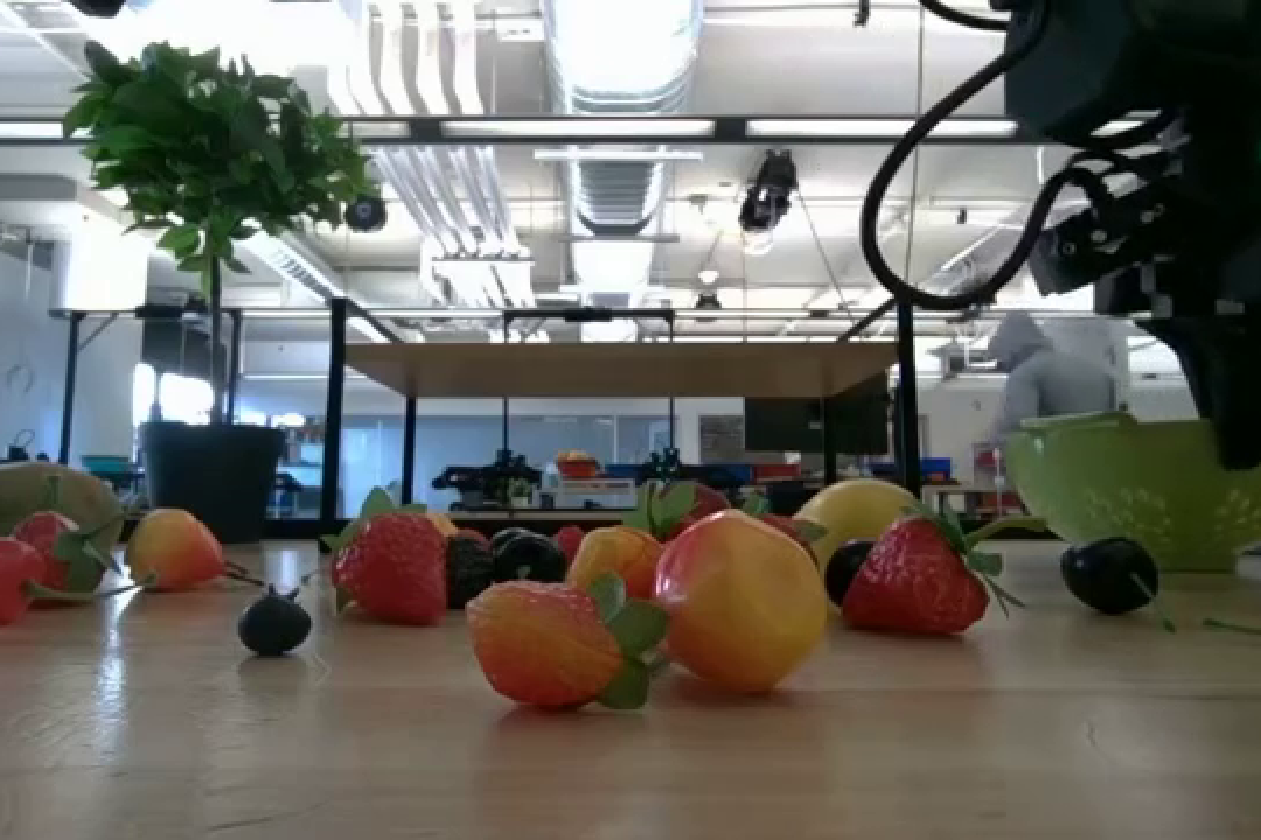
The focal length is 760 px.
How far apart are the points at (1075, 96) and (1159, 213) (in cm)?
5.9
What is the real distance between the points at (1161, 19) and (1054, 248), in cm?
8.9
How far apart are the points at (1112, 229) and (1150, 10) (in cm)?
8.0
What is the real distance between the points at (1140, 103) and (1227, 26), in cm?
3.5
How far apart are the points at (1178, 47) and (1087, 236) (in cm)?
7.3
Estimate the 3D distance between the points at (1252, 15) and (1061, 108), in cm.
8.3
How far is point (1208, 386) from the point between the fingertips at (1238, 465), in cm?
3.8
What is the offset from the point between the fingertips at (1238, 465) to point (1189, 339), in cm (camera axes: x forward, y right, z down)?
0.7, -1.6, -5.8
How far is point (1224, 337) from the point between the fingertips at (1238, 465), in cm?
6.5
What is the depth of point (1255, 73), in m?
0.31
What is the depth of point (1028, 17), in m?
0.32
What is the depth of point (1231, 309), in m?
0.32
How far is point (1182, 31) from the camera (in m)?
0.29
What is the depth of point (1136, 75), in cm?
29.3
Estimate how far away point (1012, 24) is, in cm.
32.3
